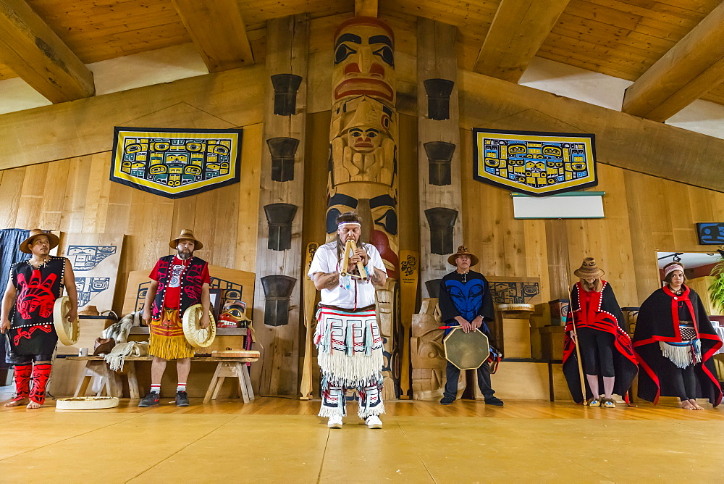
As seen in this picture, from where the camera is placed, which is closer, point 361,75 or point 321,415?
point 321,415

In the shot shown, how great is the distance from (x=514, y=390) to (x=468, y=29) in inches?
173

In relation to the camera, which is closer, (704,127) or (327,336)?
(327,336)

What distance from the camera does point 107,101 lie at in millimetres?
6527

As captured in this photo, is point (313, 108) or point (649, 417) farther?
point (313, 108)

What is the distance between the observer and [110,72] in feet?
21.5

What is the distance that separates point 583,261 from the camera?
18.6 ft

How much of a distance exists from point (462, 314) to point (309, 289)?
1.56 metres

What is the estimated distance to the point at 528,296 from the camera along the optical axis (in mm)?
6000

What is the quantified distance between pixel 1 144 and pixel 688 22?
7.85m

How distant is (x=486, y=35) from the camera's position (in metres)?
6.46

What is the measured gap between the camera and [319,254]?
3.30m

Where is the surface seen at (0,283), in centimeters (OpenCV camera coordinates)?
(-395, 45, 577)

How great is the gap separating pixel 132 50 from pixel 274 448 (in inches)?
235

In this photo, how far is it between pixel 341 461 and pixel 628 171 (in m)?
5.93

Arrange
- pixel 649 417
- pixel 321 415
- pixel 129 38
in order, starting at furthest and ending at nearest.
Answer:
1. pixel 129 38
2. pixel 649 417
3. pixel 321 415

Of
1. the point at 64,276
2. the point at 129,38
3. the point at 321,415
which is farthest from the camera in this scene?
the point at 129,38

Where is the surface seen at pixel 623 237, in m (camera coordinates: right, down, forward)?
(3.11, -0.06, 6.28)

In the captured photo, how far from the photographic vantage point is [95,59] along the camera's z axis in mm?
6480

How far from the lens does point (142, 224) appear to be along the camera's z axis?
6.15 meters

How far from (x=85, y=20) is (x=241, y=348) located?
399cm

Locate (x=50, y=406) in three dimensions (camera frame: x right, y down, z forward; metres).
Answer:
(-2.45, 1.29, 4.15)

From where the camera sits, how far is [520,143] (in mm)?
6551
